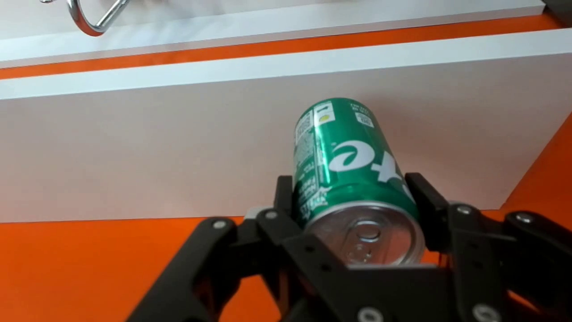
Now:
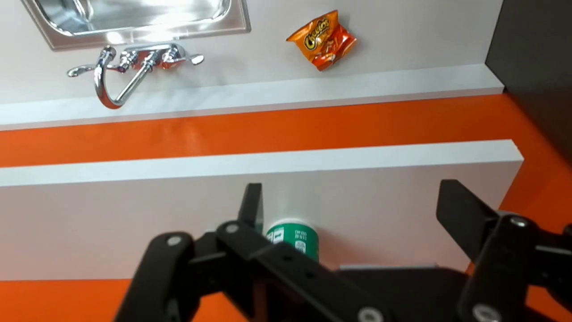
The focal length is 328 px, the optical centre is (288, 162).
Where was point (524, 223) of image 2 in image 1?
on the gripper
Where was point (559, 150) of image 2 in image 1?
out of view
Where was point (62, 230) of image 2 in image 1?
[33, 162]
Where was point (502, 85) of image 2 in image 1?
[543, 3]
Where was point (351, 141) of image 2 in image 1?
hidden
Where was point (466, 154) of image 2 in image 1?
[538, 45]
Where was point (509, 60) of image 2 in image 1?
out of view
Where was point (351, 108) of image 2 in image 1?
[366, 35]
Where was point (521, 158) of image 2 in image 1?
out of view
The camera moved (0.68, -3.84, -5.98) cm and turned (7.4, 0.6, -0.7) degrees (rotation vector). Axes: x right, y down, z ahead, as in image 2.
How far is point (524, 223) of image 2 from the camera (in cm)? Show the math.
Match in image 1: it moves with the camera, so can't triangulate
Estimated depth ≈ 11.4 cm
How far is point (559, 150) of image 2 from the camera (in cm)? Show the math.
Match in image 1: out of view, so can't triangulate
Estimated depth ≈ 54.9 cm
